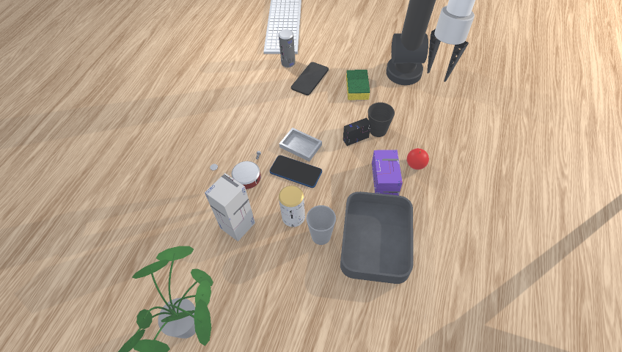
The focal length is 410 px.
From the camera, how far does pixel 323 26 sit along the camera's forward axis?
5.474 feet

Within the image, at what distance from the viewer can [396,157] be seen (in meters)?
1.205

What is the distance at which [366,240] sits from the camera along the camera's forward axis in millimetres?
1130

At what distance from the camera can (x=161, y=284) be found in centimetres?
107.4

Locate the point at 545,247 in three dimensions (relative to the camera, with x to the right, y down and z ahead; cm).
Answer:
(63.4, 19.3, 111.1)

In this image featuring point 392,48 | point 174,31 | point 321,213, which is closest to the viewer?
point 321,213

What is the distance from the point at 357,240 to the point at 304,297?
214 mm

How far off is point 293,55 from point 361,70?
0.833 ft

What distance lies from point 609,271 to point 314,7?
140.0 centimetres

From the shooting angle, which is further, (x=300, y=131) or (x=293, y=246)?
(x=300, y=131)

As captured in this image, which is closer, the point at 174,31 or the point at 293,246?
the point at 293,246

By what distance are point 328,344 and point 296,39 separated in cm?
112.9

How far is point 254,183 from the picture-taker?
122.6 centimetres

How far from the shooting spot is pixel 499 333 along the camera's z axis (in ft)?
3.247

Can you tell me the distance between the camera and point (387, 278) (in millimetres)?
1039

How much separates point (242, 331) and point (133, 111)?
0.862 metres

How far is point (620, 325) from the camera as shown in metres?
0.994

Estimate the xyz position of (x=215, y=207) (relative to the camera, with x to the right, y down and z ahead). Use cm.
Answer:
(-24.2, 8.1, 104.0)

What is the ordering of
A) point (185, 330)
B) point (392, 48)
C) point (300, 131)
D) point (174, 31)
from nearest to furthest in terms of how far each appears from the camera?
point (185, 330) → point (300, 131) → point (392, 48) → point (174, 31)

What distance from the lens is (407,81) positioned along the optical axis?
1.448 m

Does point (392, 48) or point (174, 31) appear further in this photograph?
point (174, 31)

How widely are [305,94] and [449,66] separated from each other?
1.837 ft

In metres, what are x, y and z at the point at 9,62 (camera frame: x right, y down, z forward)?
(-1.162, -0.436, 1.583)
